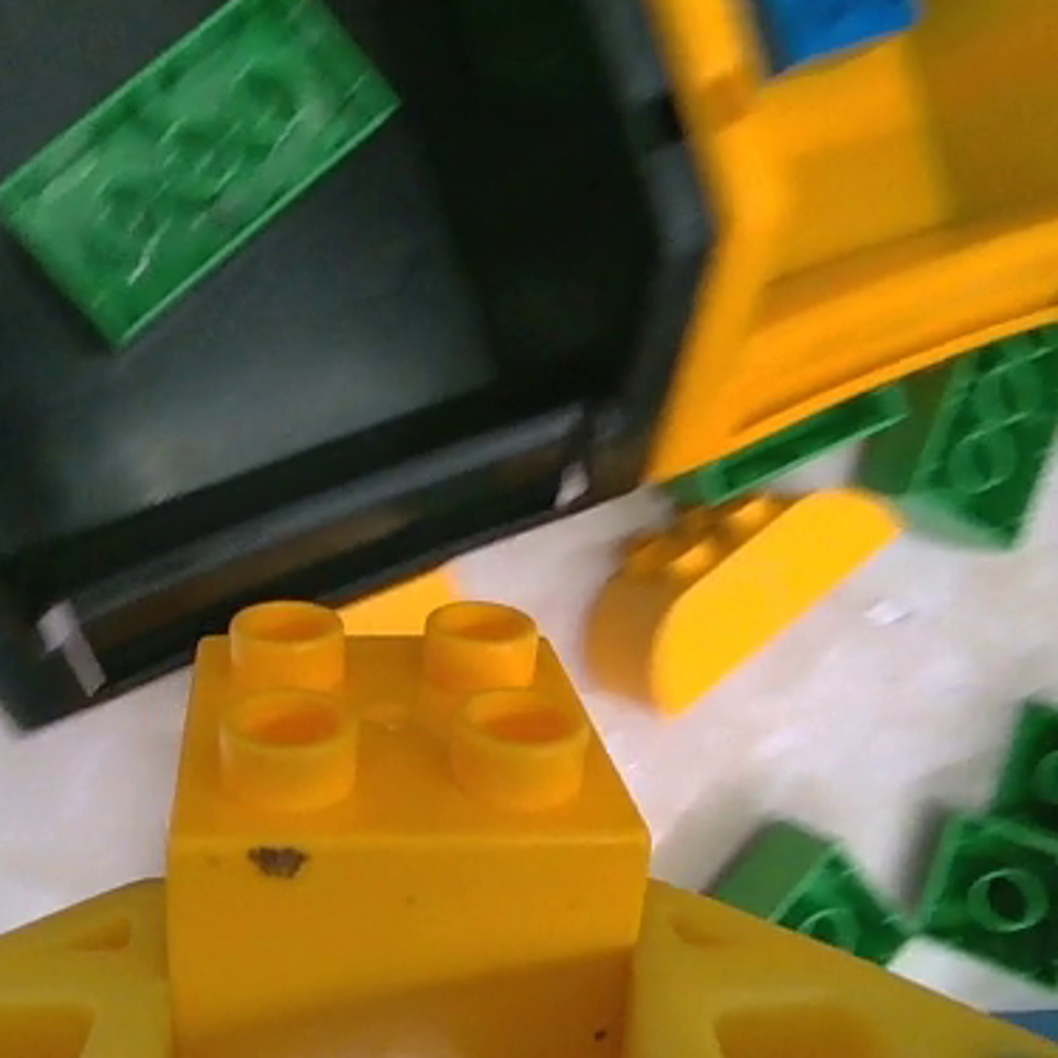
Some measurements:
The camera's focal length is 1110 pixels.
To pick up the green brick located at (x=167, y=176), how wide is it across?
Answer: The estimated width of the green brick located at (x=167, y=176) is 3.2cm.
